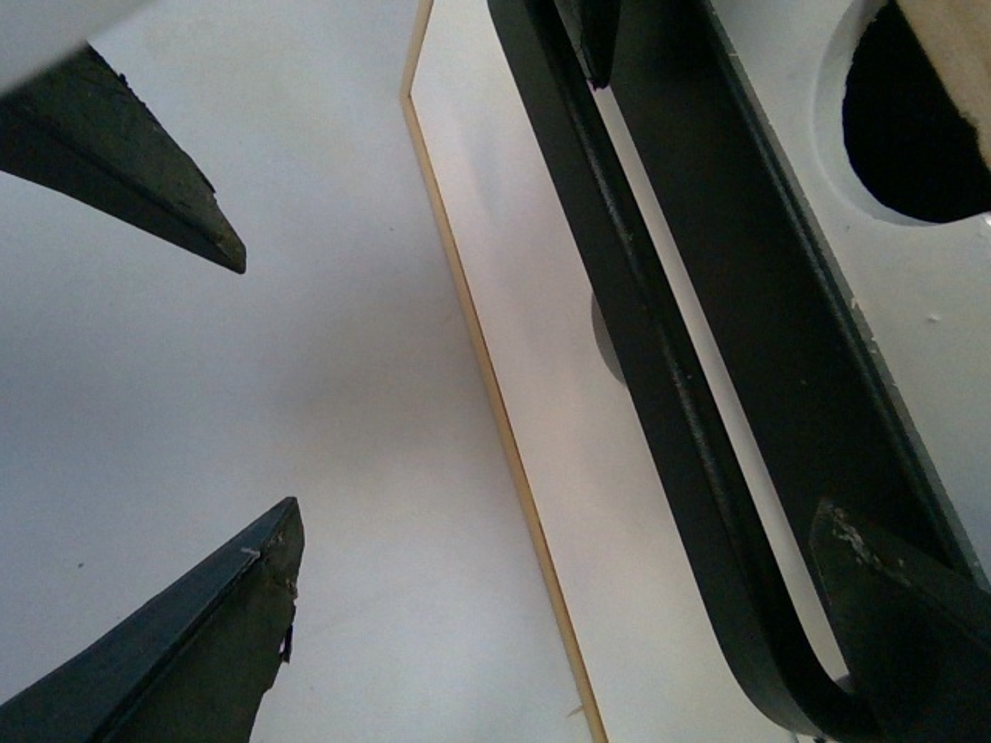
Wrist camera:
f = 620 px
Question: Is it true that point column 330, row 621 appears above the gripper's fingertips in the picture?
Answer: No.

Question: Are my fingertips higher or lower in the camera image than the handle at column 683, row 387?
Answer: Lower.

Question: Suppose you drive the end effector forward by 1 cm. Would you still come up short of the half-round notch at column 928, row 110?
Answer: Yes.

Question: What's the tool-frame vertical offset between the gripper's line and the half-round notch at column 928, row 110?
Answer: Up by 5.9 cm.

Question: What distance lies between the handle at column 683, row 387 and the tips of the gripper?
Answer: 3.0 cm.

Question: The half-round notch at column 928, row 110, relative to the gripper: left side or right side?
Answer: Right.

